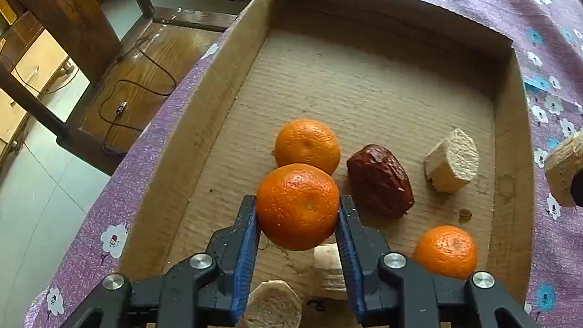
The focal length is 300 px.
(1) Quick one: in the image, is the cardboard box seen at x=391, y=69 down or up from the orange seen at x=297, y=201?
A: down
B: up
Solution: B
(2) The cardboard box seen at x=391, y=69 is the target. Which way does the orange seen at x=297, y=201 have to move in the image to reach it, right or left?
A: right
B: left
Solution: A
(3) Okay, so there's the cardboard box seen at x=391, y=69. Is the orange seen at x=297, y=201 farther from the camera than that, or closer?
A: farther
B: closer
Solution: B
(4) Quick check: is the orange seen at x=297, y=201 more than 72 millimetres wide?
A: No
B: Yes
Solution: A
